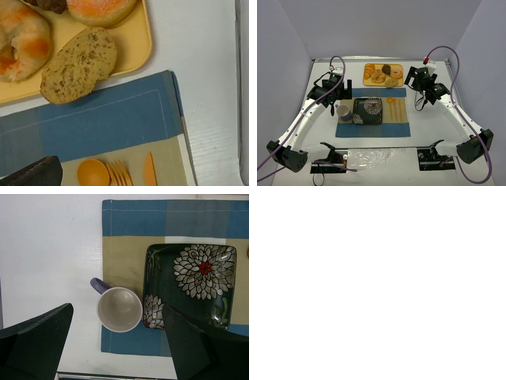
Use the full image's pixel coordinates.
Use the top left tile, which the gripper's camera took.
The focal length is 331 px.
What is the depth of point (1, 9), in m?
0.418
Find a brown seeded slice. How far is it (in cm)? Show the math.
Position in the image: (80, 65)
Edge pixels: (47, 100), (110, 37)
Apparent size = √((110 - 47)² + (100 - 37)²) = 89 px
Real size ≈ 10.7 cm
Distance from the camera = focal length × real size / apparent size = 331 × 10.7 / 89 = 39.8 cm
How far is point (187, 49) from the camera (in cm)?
40.4
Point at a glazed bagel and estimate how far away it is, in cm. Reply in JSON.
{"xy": [14, 48], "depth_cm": 45.4}
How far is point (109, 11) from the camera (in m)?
0.402
